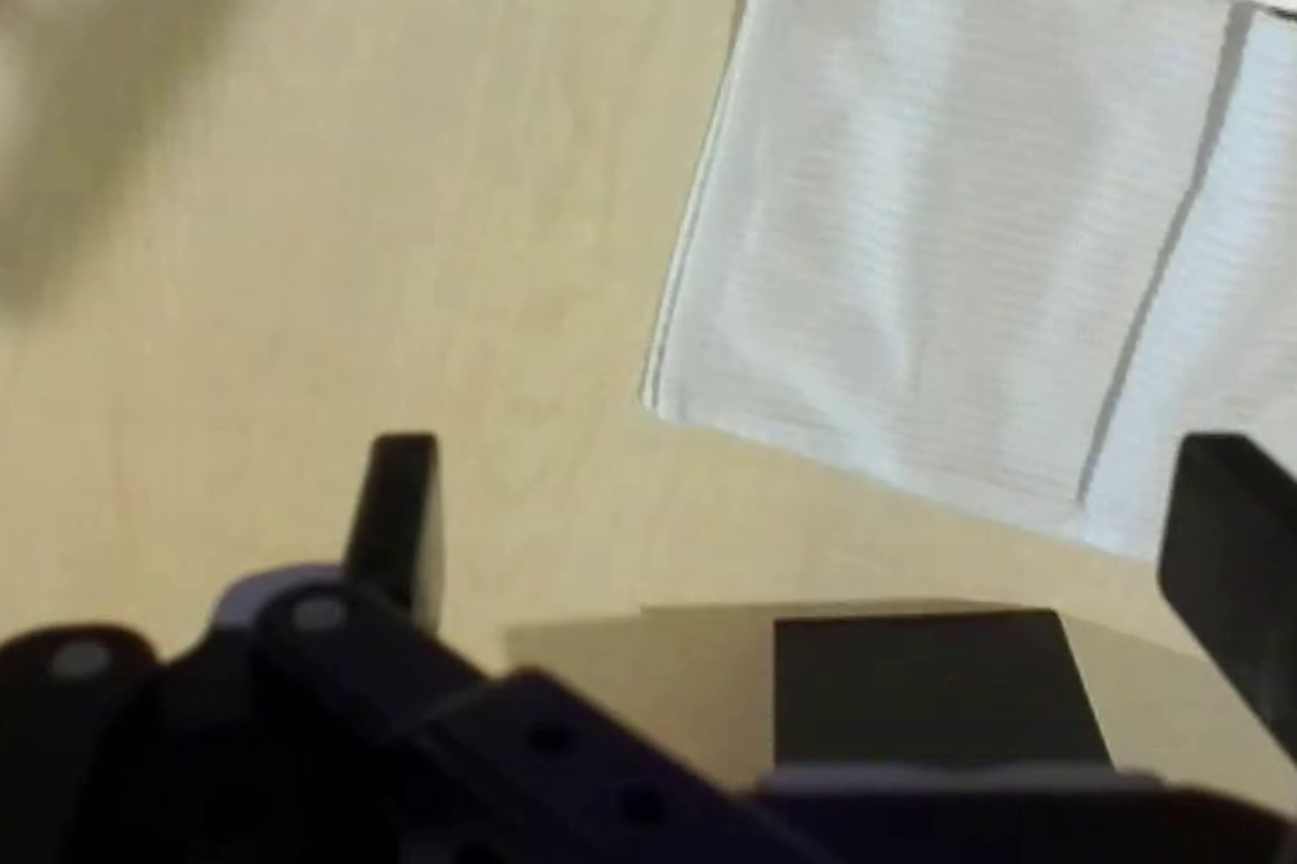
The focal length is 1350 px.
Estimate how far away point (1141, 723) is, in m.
0.583
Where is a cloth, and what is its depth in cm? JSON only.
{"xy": [1110, 211], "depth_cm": 50.0}
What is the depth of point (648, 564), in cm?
60.0
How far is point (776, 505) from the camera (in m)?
0.578
